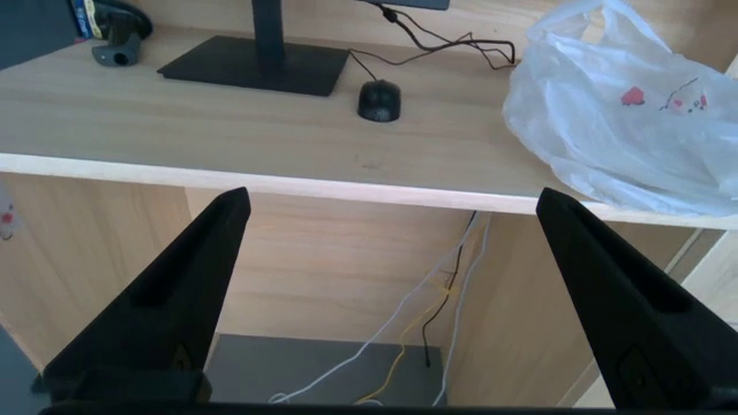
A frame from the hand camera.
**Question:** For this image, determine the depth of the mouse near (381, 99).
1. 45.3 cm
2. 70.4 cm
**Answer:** 1. 45.3 cm

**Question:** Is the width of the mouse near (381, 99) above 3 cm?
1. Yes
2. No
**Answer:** 1. Yes

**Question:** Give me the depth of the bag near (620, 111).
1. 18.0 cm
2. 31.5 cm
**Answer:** 2. 31.5 cm

